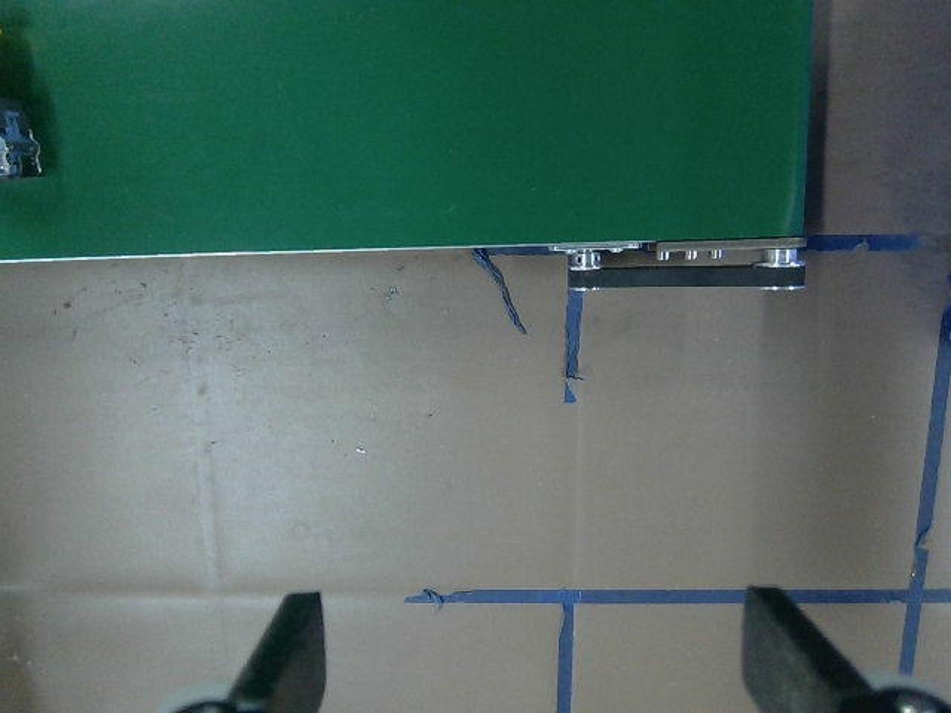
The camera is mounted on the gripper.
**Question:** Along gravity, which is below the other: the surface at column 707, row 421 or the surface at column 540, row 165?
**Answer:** surface at column 707, row 421

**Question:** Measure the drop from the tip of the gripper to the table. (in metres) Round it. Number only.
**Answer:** 0.30

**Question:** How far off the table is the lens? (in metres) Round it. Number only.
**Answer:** 0.44

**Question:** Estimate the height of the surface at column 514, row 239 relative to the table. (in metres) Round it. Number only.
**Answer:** 0.07

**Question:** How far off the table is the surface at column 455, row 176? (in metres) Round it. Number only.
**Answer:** 0.07

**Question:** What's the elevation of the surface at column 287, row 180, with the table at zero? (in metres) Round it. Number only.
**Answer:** 0.07

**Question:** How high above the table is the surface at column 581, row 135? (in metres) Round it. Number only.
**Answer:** 0.07

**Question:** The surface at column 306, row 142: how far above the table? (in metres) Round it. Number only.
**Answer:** 0.07

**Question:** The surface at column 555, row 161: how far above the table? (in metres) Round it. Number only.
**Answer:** 0.07

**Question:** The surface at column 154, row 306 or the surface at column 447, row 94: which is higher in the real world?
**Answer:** surface at column 447, row 94

